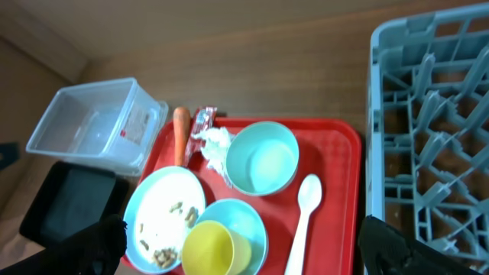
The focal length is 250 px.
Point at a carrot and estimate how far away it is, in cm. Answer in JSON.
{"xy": [182, 113], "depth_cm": 50.1}
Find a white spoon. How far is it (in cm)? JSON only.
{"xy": [309, 195], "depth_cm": 36.2}
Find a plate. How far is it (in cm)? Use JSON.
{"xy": [170, 186], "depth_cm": 48.0}
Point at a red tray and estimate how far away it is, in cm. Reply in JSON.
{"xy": [330, 145], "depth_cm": 39.3}
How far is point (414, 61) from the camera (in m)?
0.364
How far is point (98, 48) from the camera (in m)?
0.825
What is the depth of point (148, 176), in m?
0.494
